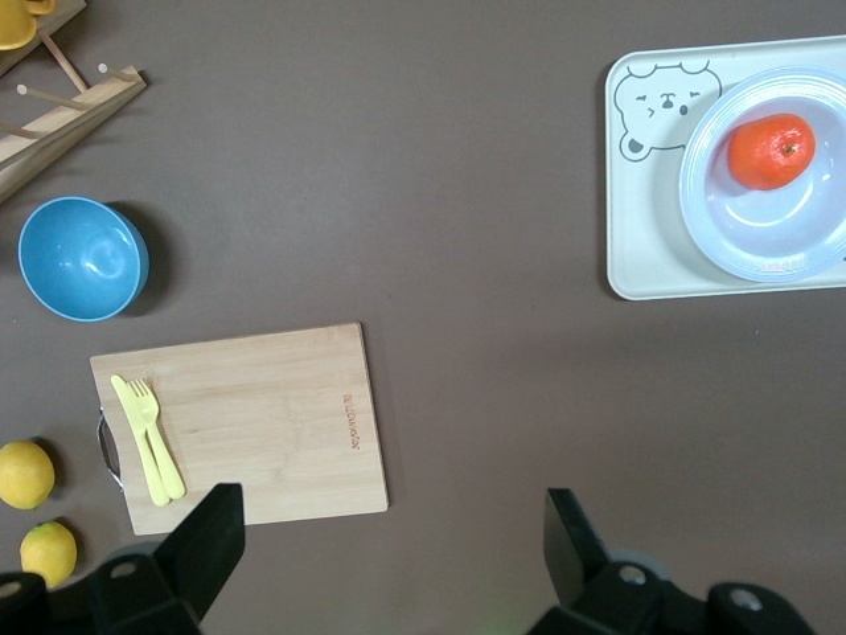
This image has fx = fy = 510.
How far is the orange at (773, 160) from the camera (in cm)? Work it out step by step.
Real span: about 7.3 cm
Endpoints: (760, 119), (782, 185)
Span in pixels = sqrt((782 - 760)^2 + (185 - 119)^2) = 70 px
Depth = focal length * real span / span in pixels = 510 * 7.3 / 70 = 53.2 cm
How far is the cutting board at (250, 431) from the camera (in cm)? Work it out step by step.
Real span: about 32.3 cm
Endpoints: (117, 448), (373, 416)
Span in pixels = sqrt((373 - 117)^2 + (448 - 416)^2) = 258 px
Depth = focal length * real span / span in pixels = 510 * 32.3 / 258 = 63.8 cm
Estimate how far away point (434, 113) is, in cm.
56.3
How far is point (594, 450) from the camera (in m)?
0.63
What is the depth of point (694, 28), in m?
0.54
